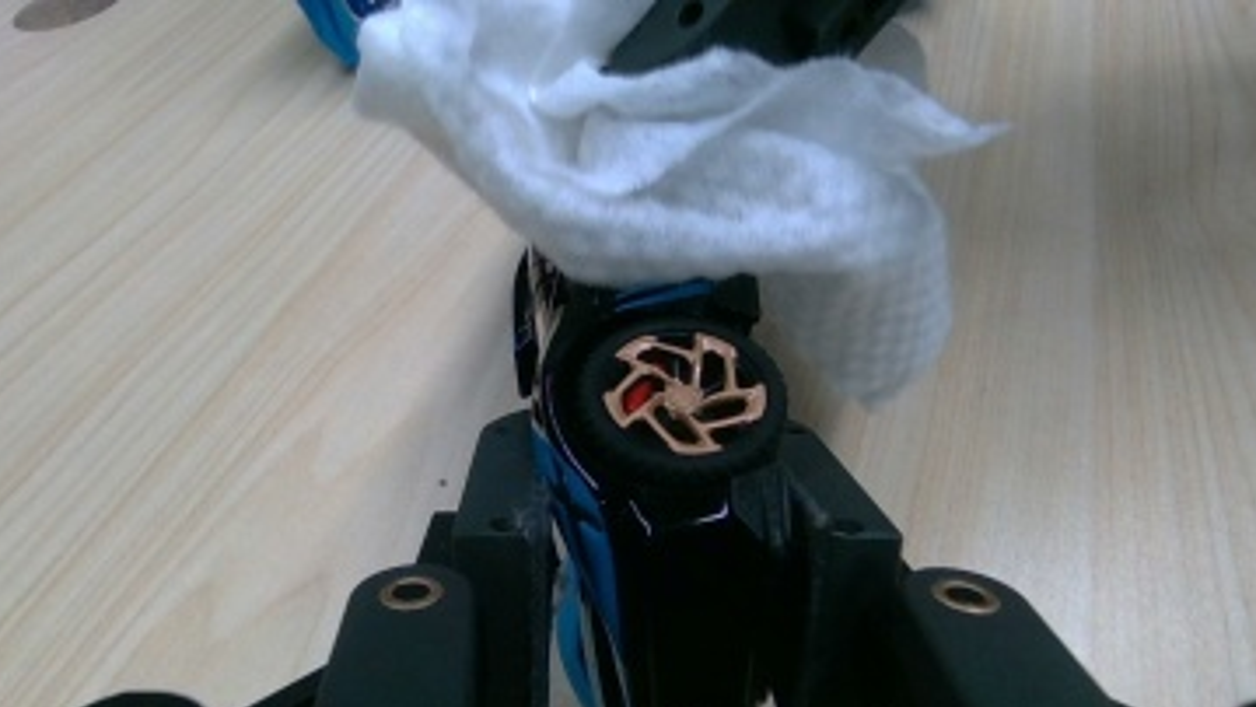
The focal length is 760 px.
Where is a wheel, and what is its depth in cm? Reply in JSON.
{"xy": [680, 386], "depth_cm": 7.0}
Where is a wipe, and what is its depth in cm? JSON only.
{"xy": [711, 166], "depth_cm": 7.8}
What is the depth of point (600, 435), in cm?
6.9
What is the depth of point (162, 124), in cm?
26.3
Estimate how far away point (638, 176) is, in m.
0.078
